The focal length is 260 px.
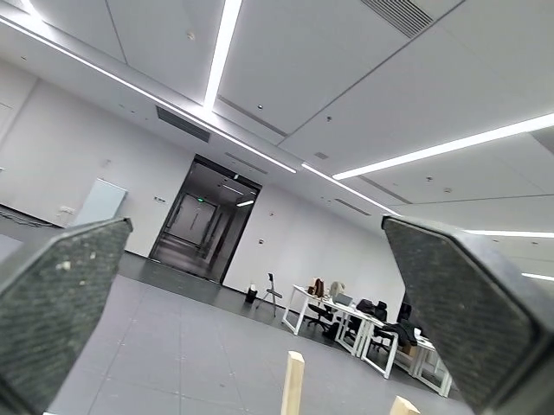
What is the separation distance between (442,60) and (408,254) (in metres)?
2.433

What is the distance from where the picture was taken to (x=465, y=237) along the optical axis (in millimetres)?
67

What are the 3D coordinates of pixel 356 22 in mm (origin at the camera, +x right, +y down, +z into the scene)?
(608, -1363, 1853)

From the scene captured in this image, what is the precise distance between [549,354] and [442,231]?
3.1 cm

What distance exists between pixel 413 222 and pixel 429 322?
0.029 metres

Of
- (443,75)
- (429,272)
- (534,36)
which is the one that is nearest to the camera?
(429,272)

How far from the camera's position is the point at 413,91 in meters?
2.220

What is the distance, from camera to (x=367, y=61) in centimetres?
212.0

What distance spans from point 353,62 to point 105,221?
256.1cm

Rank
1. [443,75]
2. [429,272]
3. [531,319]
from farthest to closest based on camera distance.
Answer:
[443,75]
[429,272]
[531,319]

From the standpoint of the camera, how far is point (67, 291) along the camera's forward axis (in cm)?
6.1

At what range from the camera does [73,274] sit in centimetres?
6.2

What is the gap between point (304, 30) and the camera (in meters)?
2.069

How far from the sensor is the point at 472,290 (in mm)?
62

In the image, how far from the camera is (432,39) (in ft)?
5.807

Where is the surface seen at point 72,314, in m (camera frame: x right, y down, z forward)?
(-0.047, 0.024, 0.063)

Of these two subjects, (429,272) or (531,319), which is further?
(429,272)

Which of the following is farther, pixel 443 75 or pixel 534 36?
pixel 443 75

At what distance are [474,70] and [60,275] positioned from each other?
2.560m

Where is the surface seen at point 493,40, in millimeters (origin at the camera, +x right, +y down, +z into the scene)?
(1401, -1095, 1618)

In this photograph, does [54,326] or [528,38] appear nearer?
[54,326]

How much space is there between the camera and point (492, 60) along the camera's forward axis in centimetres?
173.6
